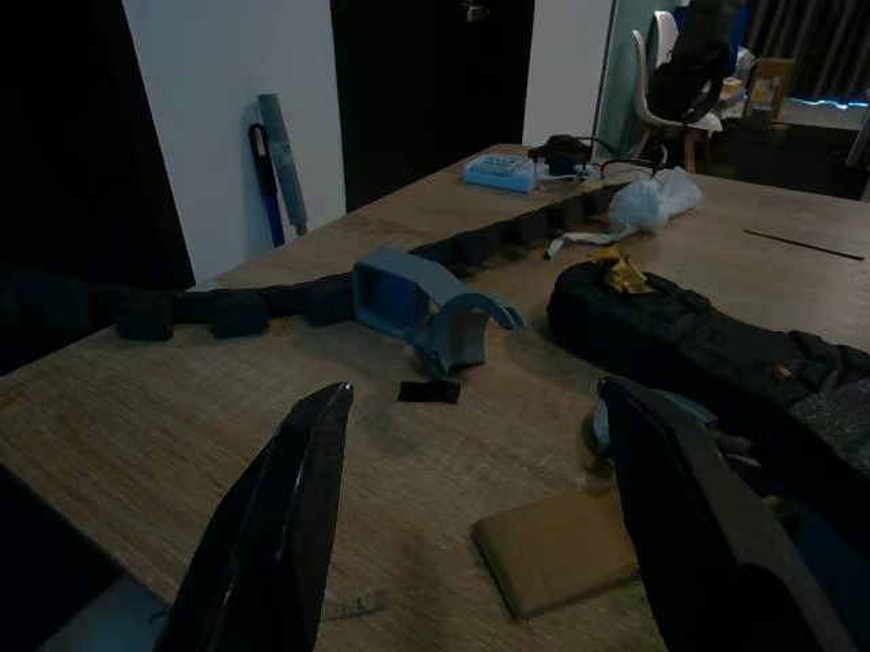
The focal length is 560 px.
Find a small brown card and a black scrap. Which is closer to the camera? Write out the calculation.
Small brown card: pixel (558, 550), depth ≈ 21.9 cm
Black scrap: pixel (428, 391), depth ≈ 31.2 cm
Depths: 21.9 < 31.2
Closer: small brown card
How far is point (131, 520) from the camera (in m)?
0.24
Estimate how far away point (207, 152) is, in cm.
75.1
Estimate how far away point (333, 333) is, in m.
0.36
